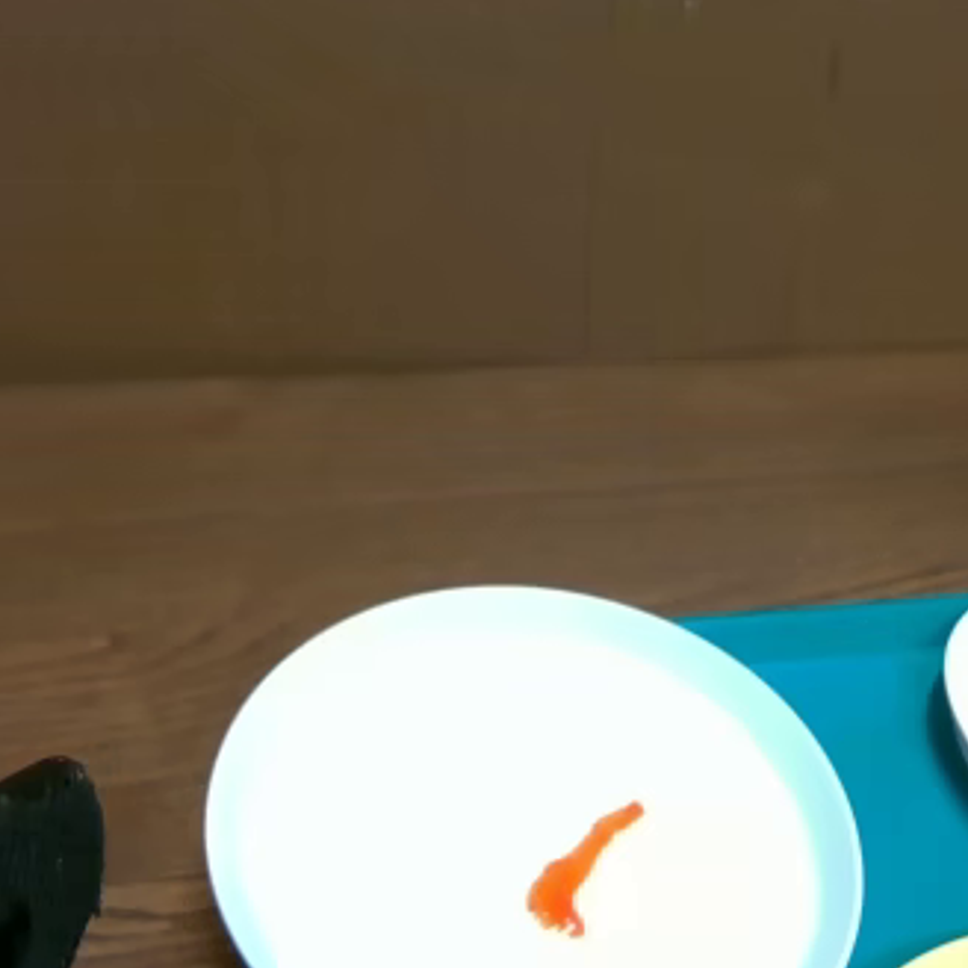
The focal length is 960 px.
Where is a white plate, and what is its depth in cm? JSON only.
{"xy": [491, 709], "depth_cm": 32.5}
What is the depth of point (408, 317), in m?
0.600
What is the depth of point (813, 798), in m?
0.292
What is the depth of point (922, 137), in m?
0.609
